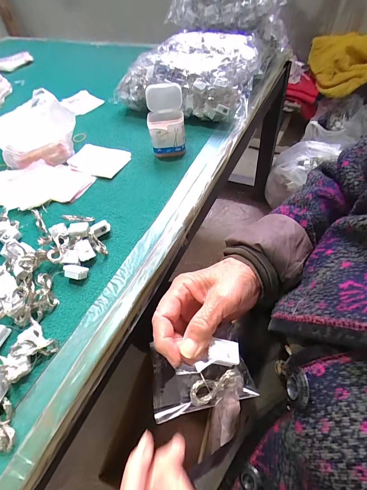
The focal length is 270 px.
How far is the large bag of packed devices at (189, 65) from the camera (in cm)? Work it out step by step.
Edges: (122, 77), (252, 88)
Actual size ≈ 29.9 cm
Size in pixels = √((252 - 122)² + (88 - 77)²) = 130 px
Depth = focal length · actual size / size in pixels = 270 · 29.9 / 130 = 62.1 cm
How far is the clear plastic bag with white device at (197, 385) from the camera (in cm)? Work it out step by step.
Edges: (152, 393), (258, 393)
Actual size ≈ 9.2 cm
Size in pixels = 258 - 152 = 106 px
Depth = focal length · actual size / size in pixels = 270 · 9.2 / 106 = 23.4 cm
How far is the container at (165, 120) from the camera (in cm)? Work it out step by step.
Edges: (163, 83), (169, 157)
Actual size ≈ 14.0 cm
Size in pixels = √((169 - 163)² + (157 - 83)²) = 74 px
Depth = focal length · actual size / size in pixels = 270 · 14.0 / 74 = 51.1 cm
